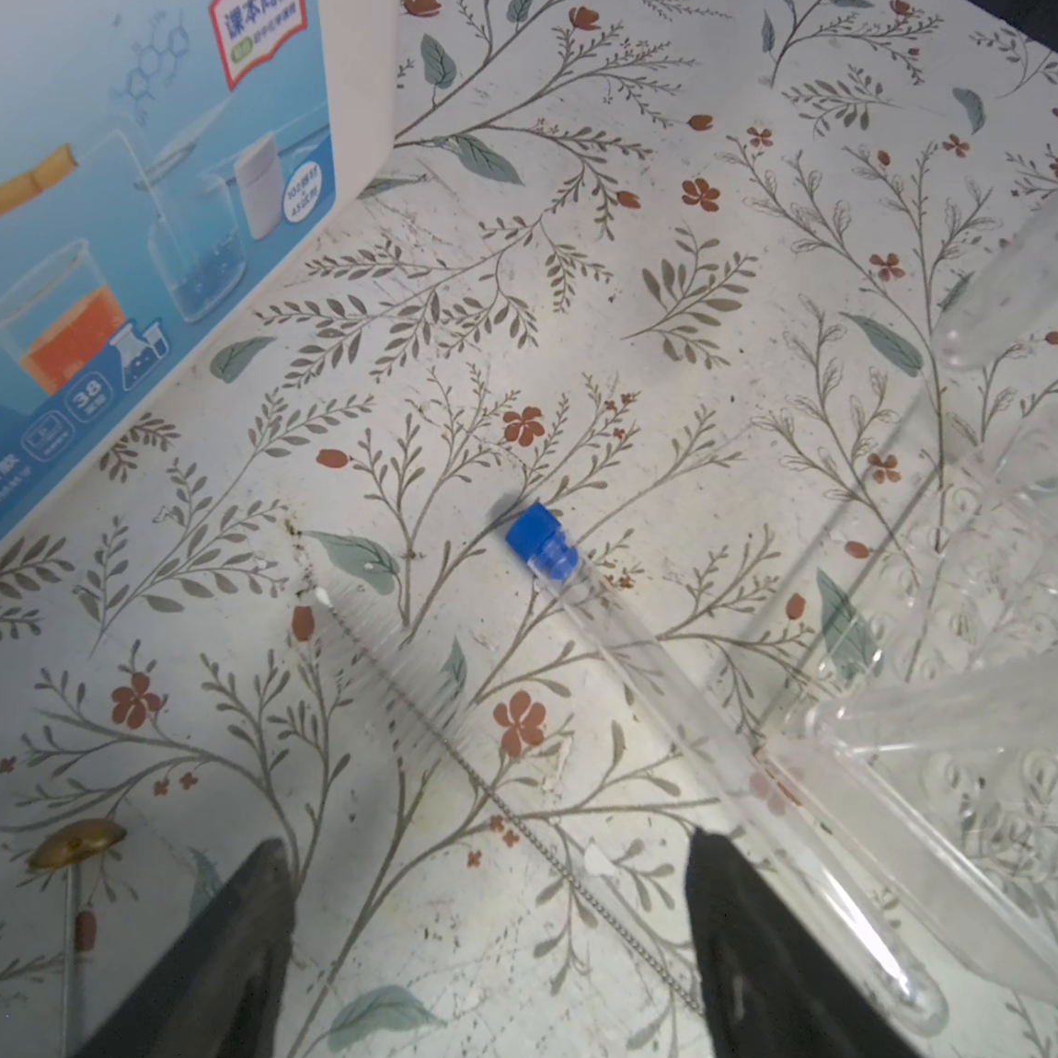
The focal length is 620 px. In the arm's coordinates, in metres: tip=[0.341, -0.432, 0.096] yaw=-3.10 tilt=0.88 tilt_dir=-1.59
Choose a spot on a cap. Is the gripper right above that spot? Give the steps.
Cap: at (534, 534)
Spot straight below the gripper: (462, 848)
Error right in the picture ≈ 0.019 m
Error up in the picture ≈ 0.078 m
Picture right, in the arm's axes = (cos(yaw), sin(yaw)) = (cos(-3.10), sin(-3.10)) = (-0.999, -0.042)
Picture up, in the arm's axes = (-sin(yaw), cos(yaw)) = (0.042, -0.999)
Move = error right × picture right + error up × picture up = 0.019 × (-0.999, -0.042) + 0.078 × (0.042, -0.999) = (-0.016, -0.079) m
Target = tip + move = (0.341, -0.432) + (-0.016, -0.079) = (0.325, -0.511) m
Length of the move = √((-0.016)² + (-0.079)²) = 0.081 m
Lined up (within 0.02 m)? 0.081 ≥ 0.02, so no
